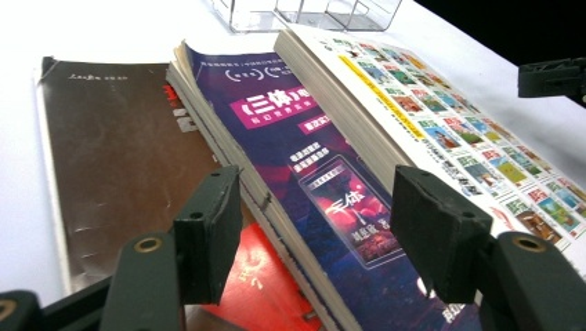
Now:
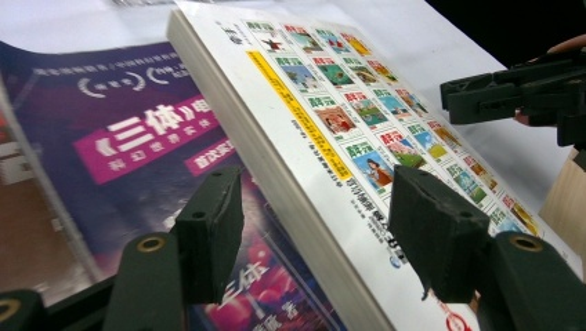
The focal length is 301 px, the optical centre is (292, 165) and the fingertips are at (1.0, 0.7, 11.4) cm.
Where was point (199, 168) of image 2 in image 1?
[308, 130]
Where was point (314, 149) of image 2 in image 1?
[395, 117]
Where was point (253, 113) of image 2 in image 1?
[350, 90]
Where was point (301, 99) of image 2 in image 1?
[380, 88]
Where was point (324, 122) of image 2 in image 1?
[398, 103]
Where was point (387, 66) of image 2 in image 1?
[441, 78]
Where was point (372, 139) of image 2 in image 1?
[437, 120]
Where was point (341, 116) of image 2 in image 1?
[411, 102]
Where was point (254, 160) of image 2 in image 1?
[348, 125]
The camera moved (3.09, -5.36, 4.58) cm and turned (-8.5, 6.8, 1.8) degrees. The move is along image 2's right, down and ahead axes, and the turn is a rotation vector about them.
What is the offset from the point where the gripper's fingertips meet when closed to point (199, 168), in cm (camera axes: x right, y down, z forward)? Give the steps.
Same point in image 1: (308, 130)
Lens distortion: small
Without the rotation = (308, 130) rotated by (8.5, -6.8, -1.8) degrees = (270, 84)
Parallax in y = 84 − 168 = -84 px
Pixels from centre = 84 − 165 = -81 px
Depth = (focal length × move down − pixels from centre × move ahead) / parallax = (301 × (-5.36) − (-81) × 4.58) / (-84) = (-1613.36 − (-370.98)) / (-84) = -1242.38 / (-84) = 14.8 cm
Right of the camera = (x − centre x) × depth / focal length = (199 − 292) × 14.8 / 301 = -4.6 cm
Down from the camera = (y − centre y) × depth / focal length = (168 − 165) × 14.8 / 301 = 0.1 cm
From the fingertips = (right, down, depth) − fingertips = (-4.6, 0.1, 14.8) − (1.0, 0.7, 11.4) = (-5.6, -0.6, 3.4) cm
Between the fingers? no
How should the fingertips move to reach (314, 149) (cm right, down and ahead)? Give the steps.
Same point in image 1: (395, 117)
Lens distortion: small
Without the rotation = (395, 117) rotated by (8.5, -6.8, -1.8) degrees = (357, 69)
Parallax in y = 69 − 149 = -80 px
Pixels from centre = 69 − 165 = -96 px
Depth = (focal length × move down − pixels from centre × move ahead) / parallax = (301 × (-5.36) − (-96) × 4.58) / (-80) = (-1613.36 − (-439.68)) / (-80) = -1173.68 / (-80) = 14.7 cm
Right of the camera = (x − centre x) × depth / focal length = (314 − 292) × 14.7 / 301 = 1.1 cm
Down from the camera = (y − centre y) × depth / focal length = (149 − 165) × 14.7 / 301 = -0.8 cm
From the fingertips = (right, down, depth) − fingertips = (1.1, -0.8, 14.7) − (1.0, 0.7, 11.4) = (0.1, -1.5, 3.3) cm
Between the fingers? no
